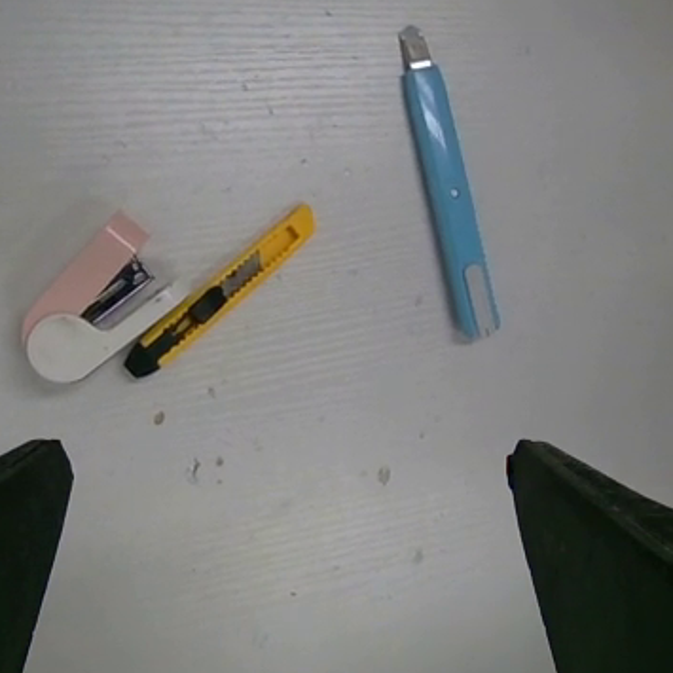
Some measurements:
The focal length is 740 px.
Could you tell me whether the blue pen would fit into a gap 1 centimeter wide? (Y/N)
N
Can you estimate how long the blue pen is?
14.1 centimeters
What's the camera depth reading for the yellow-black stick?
30.8 centimeters
